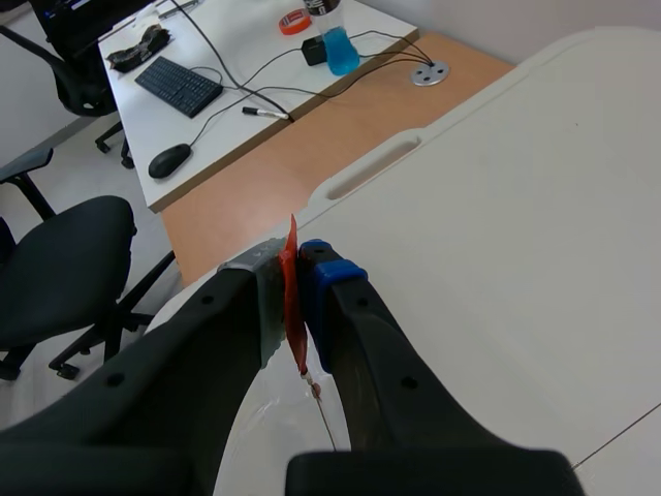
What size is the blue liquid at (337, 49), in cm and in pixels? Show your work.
Actual size ≈ 9.0 cm
Endpoints: (328, 31), (349, 71)
Apparent size = √((349 - 328)² + (71 - 31)²) = 45 px
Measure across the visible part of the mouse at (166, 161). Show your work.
Actual size ≈ 10.6 cm
Endpoints: (151, 176), (187, 143)
Apparent size = √((187 - 151)² + (176 - 143)²) = 49 px
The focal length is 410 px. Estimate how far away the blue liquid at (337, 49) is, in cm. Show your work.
Depth = focal length × actual size / apparent size = 410 × 9.0 / 45 = 82.0 cm
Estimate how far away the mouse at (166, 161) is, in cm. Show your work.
Depth = focal length × actual size / apparent size = 410 × 10.6 / 49 = 88.7 cm
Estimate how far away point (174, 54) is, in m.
1.241
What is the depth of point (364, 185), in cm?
37.3
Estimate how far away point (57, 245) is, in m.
1.289
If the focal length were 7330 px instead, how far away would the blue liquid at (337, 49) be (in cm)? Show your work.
Depth = focal length × actual size / apparent size = 7330 × 9.0 / 45 = 1466.0 cm
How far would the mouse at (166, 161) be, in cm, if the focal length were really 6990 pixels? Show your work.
Depth = focal length × actual size / apparent size = 6990 × 10.6 / 49 = 1512.1 cm
